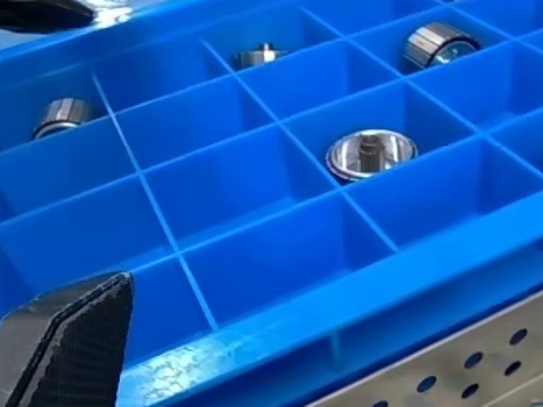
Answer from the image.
- I'd like the distance from the camera to pixel (53, 306).
a. 3.1 inches b. 4.5 inches
- a
- Let me know the depth of pixel (384, 391).
a. 6.1 inches b. 1.4 inches c. 12.8 inches d. 2.9 inches
- a
- Need to know if pixel (127, 256) is further from the camera than pixel (166, 51).
a. Yes b. No
- b
- Need depth of pixel (340, 191) from the camera.
a. 4.8 inches b. 8.0 inches c. 1.7 inches d. 2.9 inches
- b
- what depth is pixel (274, 184) at
a. 9.9 inches b. 14.6 inches c. 6.8 inches d. 4.6 inches
- a
